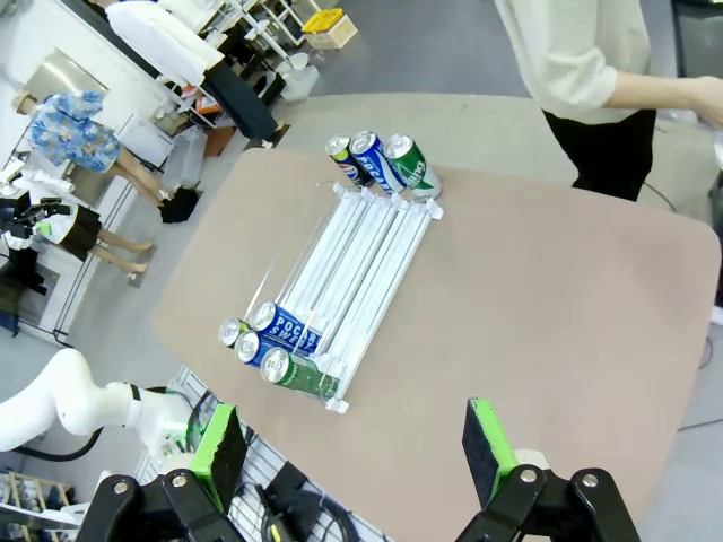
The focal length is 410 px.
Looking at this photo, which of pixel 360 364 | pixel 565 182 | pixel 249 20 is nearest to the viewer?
pixel 360 364

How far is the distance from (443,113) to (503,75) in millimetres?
405

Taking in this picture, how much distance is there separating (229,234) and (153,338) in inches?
79.56

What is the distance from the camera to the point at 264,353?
0.602 m

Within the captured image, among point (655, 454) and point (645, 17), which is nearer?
point (655, 454)

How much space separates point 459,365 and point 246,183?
767 mm

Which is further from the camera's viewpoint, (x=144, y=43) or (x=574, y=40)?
(x=144, y=43)

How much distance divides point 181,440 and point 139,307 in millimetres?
2277

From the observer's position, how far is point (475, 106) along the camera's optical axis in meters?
1.941

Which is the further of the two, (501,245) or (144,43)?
(144,43)

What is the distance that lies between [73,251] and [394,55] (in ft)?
8.502

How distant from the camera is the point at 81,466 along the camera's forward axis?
2716mm

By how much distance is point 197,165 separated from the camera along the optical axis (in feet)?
10.398

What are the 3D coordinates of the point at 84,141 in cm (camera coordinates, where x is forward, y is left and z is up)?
(211.0, 178.2, 89.7)

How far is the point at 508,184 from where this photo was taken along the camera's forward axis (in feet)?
2.115

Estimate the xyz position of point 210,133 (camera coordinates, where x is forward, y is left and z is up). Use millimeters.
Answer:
(3400, 1371, 1339)

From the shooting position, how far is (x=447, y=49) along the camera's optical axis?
2248 millimetres

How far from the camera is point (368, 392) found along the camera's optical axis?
0.631 m

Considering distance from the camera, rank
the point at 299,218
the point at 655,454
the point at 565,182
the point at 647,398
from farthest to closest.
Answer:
the point at 565,182
the point at 299,218
the point at 647,398
the point at 655,454

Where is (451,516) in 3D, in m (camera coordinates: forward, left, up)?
(0.486, -0.120, -0.317)

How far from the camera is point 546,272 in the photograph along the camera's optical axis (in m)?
0.557

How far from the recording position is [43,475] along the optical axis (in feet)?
10.219

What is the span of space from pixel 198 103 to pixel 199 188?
30.28 inches
